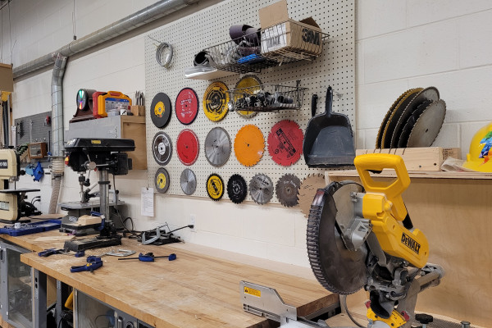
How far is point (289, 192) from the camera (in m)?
1.910
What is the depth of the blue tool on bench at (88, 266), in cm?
186.3
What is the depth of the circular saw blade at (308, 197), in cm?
181.6
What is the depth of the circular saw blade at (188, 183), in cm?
248.6
